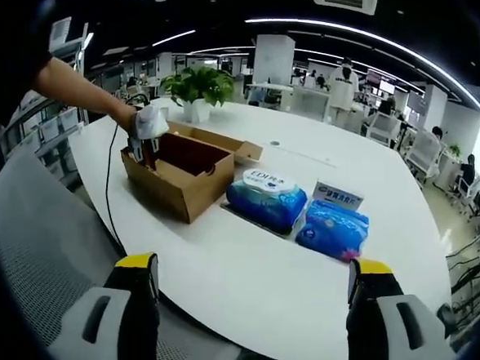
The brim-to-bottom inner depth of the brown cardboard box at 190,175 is 85 mm.
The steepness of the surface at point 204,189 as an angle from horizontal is 90 degrees.
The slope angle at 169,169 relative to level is 1 degree.
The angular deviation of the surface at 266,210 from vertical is 15 degrees.
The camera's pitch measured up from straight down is 54 degrees.
